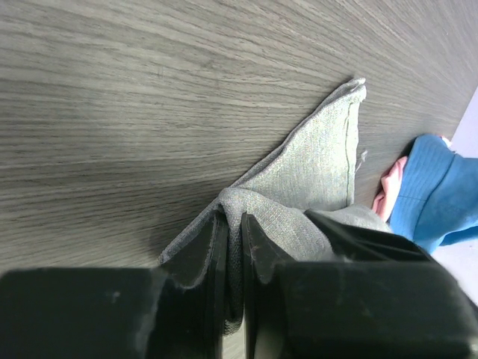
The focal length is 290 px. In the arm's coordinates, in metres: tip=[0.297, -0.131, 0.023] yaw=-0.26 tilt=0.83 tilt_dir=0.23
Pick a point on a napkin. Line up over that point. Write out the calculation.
Napkin: pixel (321, 161)
Going straight down, the gripper lands at: (215, 206)
Error right in the image ≈ 0.095 m
Error up in the image ≈ -0.003 m
Image right, in the arm's axes = (cos(yaw), sin(yaw)) = (cos(-0.26), sin(-0.26)) = (0.966, -0.257)
Image up, in the arm's axes = (-sin(yaw), cos(yaw)) = (0.257, 0.966)
Move = error right × image right + error up × image up = 0.095 × (0.966, -0.257) + (-0.003) × (0.257, 0.966) = (0.091, -0.027) m
New position = tip + move = (0.297, -0.131) + (0.091, -0.027) = (0.388, -0.158) m
Length of the move = √(0.091² + (-0.027)²) = 0.095 m
Lined up already (within 0.02 m)? 0.095 ≥ 0.02, so no
